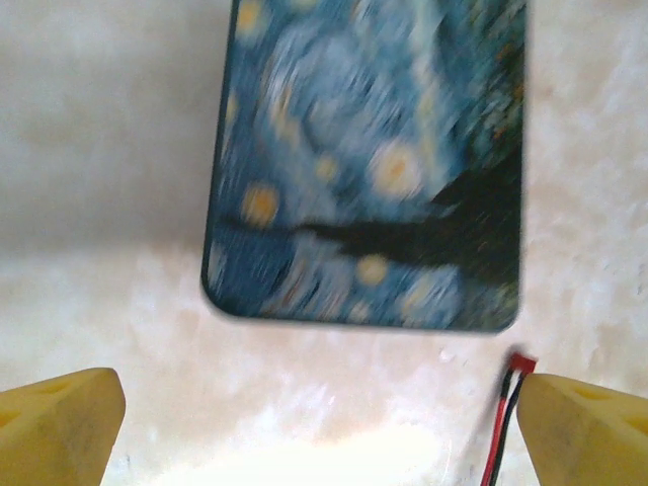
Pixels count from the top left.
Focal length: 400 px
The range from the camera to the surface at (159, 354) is 20 centimeters.
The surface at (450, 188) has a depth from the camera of 16 centimeters.
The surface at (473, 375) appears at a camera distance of 24 centimeters.
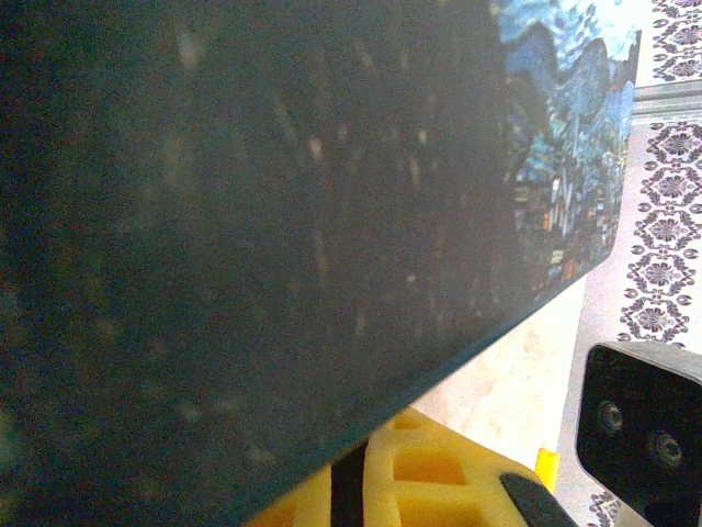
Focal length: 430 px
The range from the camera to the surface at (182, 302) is 4 centimeters.
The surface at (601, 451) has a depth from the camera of 13 centimeters.
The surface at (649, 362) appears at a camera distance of 12 centimeters.
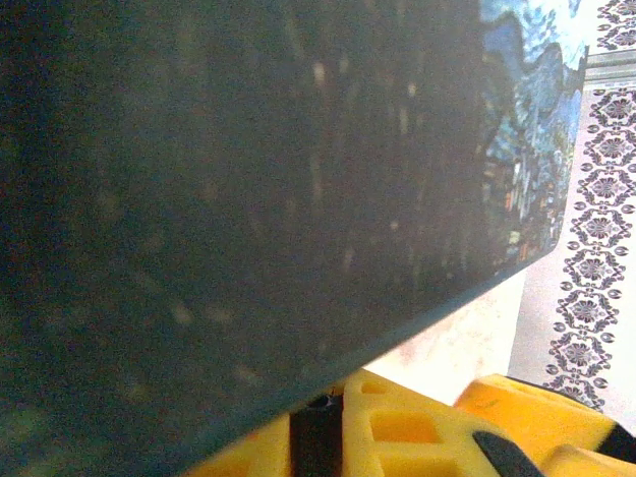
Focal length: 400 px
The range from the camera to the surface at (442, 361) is 29 centimeters.
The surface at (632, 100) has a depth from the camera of 58 centimeters.
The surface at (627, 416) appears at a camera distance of 50 centimeters.
